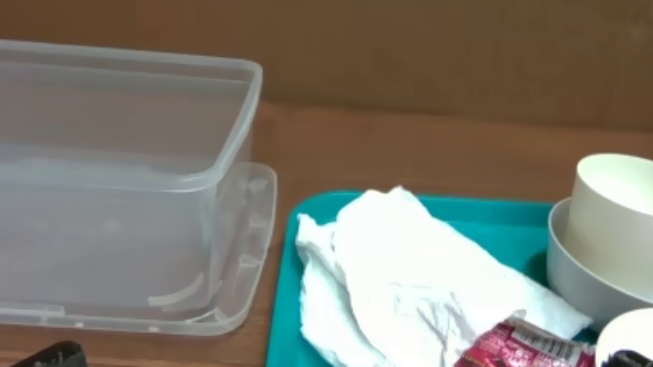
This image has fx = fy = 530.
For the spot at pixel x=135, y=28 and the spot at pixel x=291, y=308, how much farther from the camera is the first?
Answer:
About 25.8 cm.
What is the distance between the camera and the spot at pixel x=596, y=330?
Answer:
About 32.0 cm.
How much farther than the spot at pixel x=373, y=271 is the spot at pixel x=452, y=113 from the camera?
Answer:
About 29.3 cm.
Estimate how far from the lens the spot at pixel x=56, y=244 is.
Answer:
About 29.2 cm.
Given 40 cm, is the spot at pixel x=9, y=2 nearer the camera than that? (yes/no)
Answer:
No.
